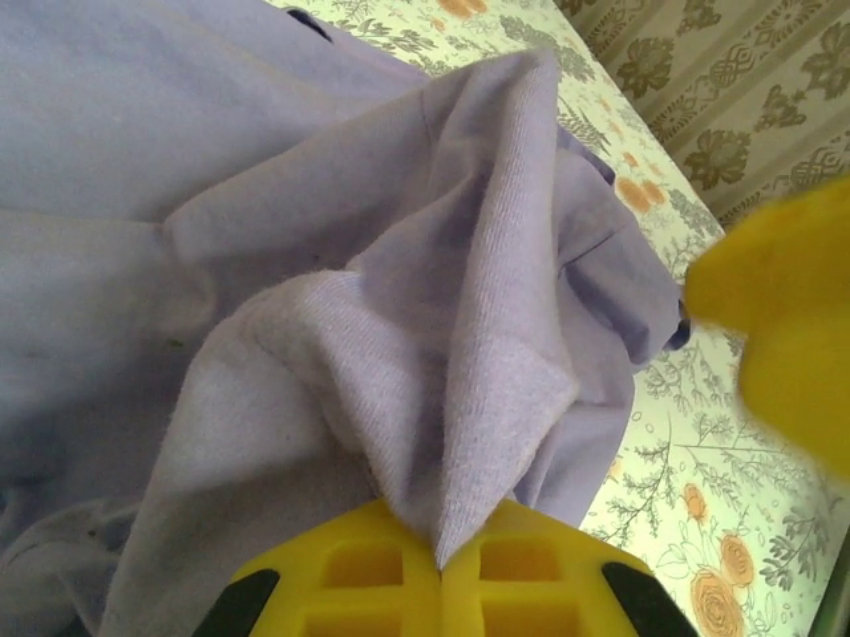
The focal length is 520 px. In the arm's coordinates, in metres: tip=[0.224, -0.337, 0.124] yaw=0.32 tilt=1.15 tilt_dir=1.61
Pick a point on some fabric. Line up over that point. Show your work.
Fabric: at (465, 332)
Spot straight below the gripper: (439, 508)
Offset right in the picture ~ -0.016 m (as if seen from straight overhead; perspective puts the point's pixel right of the landing spot)
Offset up in the picture ~ 0.014 m
Picture right, in the arm's axes = (cos(yaw), sin(yaw)) = (cos(0.32), sin(0.32)) = (0.949, 0.315)
Picture up, in the arm's axes = (-sin(yaw), cos(yaw)) = (-0.315, 0.949)
Move = offset right * picture right + offset up * picture up = -0.016 * (0.949, 0.315) + 0.014 * (-0.315, 0.949) = (-0.020, 0.008) m
Target = tip + move = (0.224, -0.337) + (-0.020, 0.008) = (0.204, -0.329) m
Length of the move = sqrt((-0.020)**2 + 0.008**2) = 0.022 m
Lined up before moving (within 0.02 m)? 0.022 >= 0.02, so no
